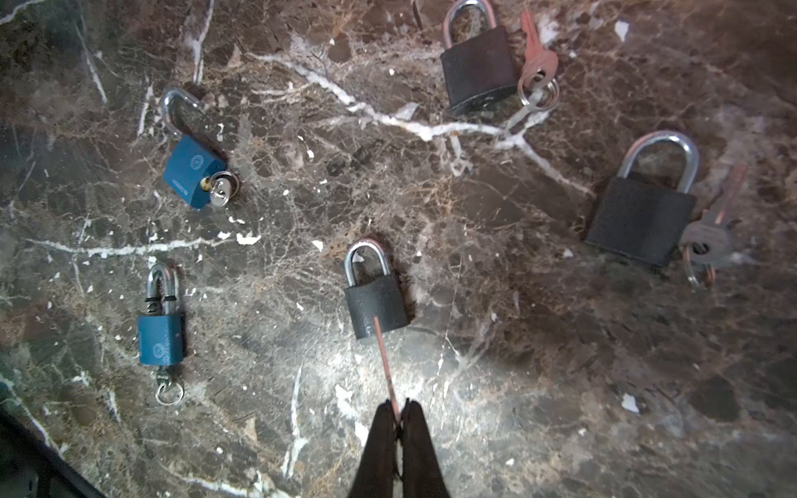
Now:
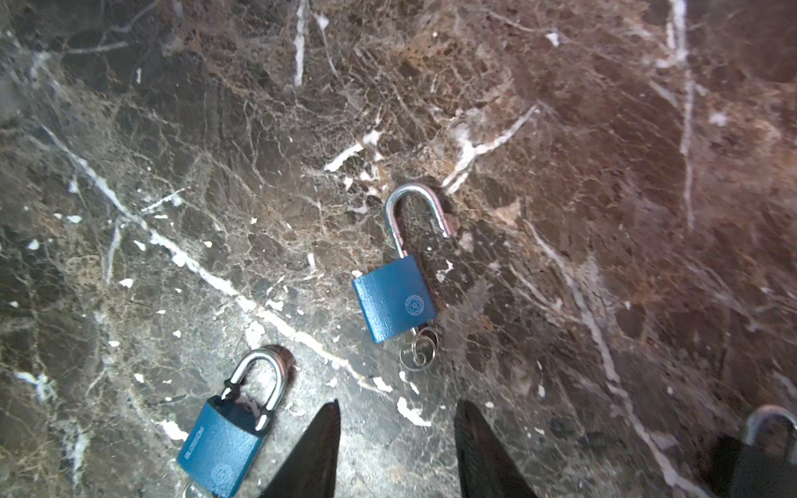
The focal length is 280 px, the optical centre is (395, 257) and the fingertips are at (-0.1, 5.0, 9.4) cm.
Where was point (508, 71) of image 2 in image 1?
out of view
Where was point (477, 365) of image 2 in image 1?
[266, 173]
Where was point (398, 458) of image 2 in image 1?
[254, 274]
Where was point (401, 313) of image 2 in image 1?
[191, 172]
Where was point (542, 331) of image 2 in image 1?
[290, 113]
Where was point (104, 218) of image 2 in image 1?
[67, 263]
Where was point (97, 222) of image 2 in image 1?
[65, 268]
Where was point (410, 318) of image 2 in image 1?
[197, 171]
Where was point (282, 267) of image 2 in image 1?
[146, 212]
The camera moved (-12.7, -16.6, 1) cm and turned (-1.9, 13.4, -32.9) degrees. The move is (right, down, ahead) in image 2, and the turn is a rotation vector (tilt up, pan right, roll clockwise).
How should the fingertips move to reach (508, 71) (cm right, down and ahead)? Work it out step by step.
In image 1: out of view, so can't triangulate
Depth ~ 16.7 cm
Right of the camera ~ 6.8 cm
Down from the camera ~ -10.5 cm
From the fingertips = (right, down, depth) - fingertips = (6.8, -10.5, 16.7) - (-0.1, 5.0, 9.4) = (6.9, -15.5, 7.3) cm
Between the fingers? no
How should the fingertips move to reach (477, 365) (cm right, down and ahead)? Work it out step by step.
In image 1: (266, 173)
Lens distortion: small
Without the rotation = (266, 173) rotated by (1.9, -13.4, 32.9) degrees = (260, 68)
Disparity in y = 68 - 365 = -297 px
Pixels from centre = 68 - 257 = -189 px
Depth = (focal length * move down - pixels from centre * move ahead) / disparity = (280 * (-16.6) - (-189) * 1) / (-297) = (-4648 - (-189)) / (-297) = -4459 / (-297) = 15.0 cm
Right of the camera ~ 4.4 cm
Down from the camera ~ 5.4 cm
From the fingertips = (right, down, depth) - fingertips = (4.4, 5.4, 15.0) - (-0.1, 5.0, 9.4) = (4.5, 0.4, 5.6) cm
Between the fingers? no
